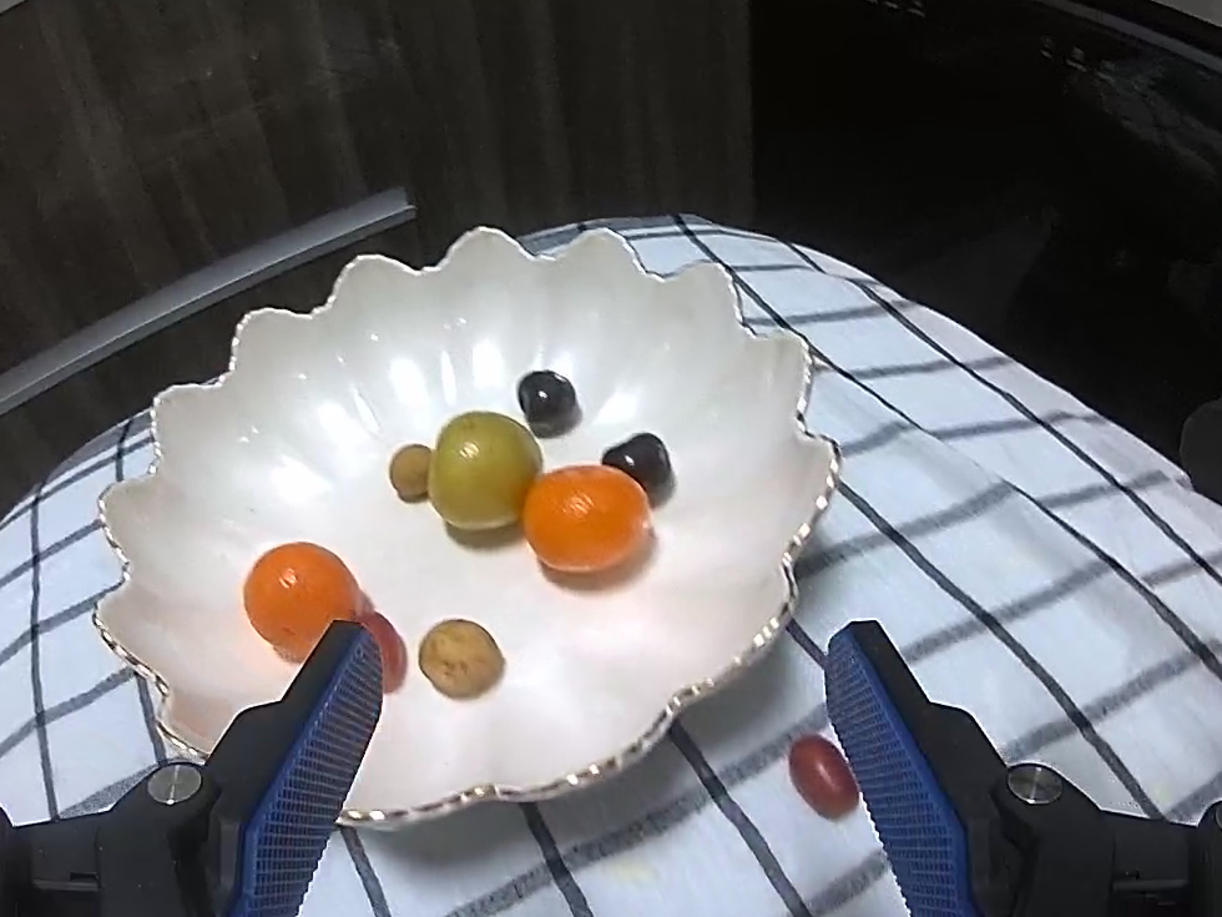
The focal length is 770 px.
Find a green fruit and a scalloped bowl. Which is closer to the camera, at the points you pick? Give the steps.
Green fruit: at (484, 459), depth ≈ 28.7 cm
Scalloped bowl: at (283, 448), depth ≈ 33.8 cm
Depths: 28.7 < 33.8
Closer to the camera: green fruit
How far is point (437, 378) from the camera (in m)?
0.373
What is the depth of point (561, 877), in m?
0.215
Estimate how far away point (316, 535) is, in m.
0.322
